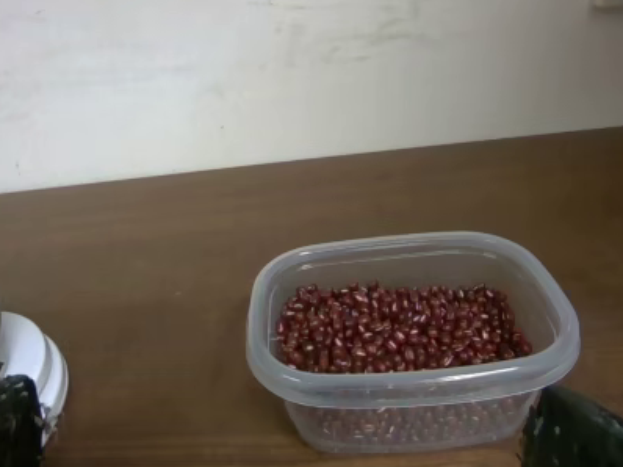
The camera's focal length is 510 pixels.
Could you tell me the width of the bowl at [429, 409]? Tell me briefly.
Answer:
Around 15.6 cm across.
